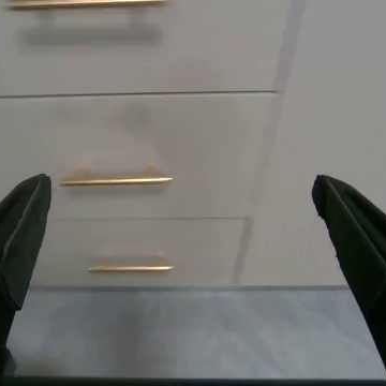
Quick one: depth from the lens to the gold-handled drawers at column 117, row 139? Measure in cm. roughly 45.3 cm
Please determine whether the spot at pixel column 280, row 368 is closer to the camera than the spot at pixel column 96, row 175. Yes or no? no
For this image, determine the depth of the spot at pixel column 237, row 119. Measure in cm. roughly 44.6 cm
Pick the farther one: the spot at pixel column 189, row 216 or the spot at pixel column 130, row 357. the spot at pixel column 130, row 357
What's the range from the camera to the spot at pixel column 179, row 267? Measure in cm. roughly 71.7 cm
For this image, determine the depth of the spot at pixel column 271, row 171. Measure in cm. roughly 52.2 cm
